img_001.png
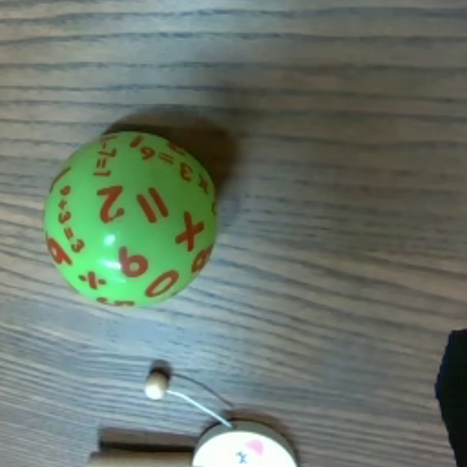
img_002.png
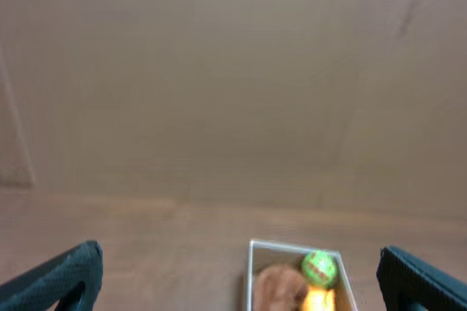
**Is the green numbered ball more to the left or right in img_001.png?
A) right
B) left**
B)

